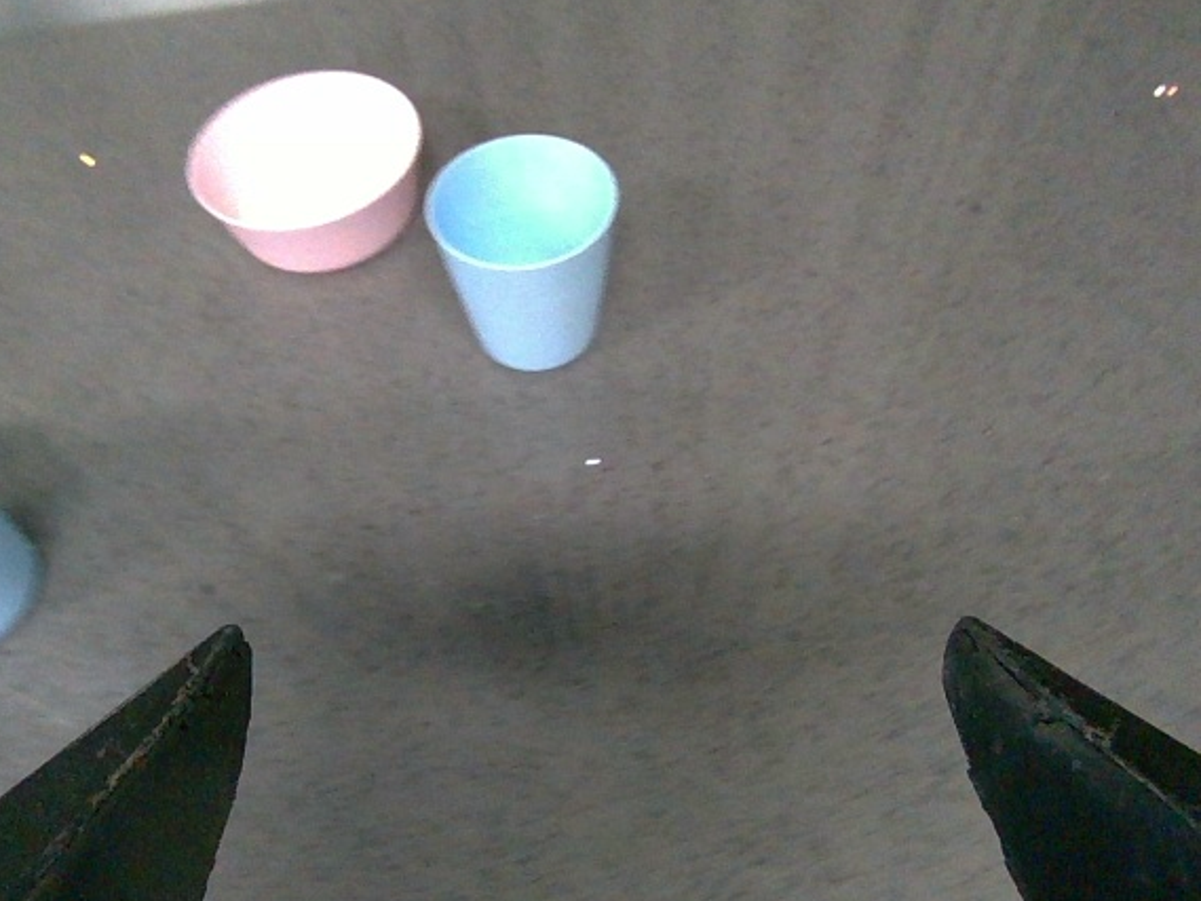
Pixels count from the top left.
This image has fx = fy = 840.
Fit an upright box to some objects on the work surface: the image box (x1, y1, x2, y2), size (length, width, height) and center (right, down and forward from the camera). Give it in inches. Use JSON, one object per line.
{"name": "light blue cup", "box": [424, 135, 618, 371], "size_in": [3.1, 3.0, 3.3], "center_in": [-1.2, -3.1, 14.6]}

